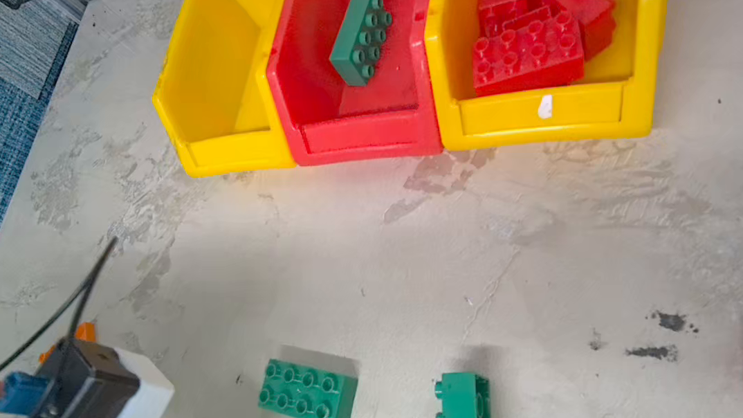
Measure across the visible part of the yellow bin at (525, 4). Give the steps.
Physical size ≈ 12.3 cm
Endpoints: (430, 4), (665, 4)
Size in the image = 665 − 430 = 235 px
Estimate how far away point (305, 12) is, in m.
0.350
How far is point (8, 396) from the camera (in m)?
0.210
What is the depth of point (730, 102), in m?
0.266
